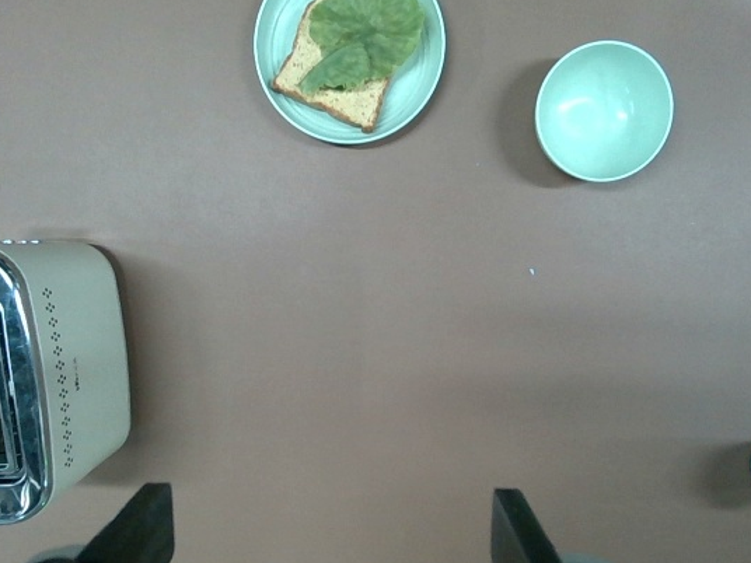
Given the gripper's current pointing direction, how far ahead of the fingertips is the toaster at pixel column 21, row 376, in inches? 11.6
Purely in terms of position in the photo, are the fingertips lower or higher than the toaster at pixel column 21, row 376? lower
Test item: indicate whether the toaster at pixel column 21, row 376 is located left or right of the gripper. left
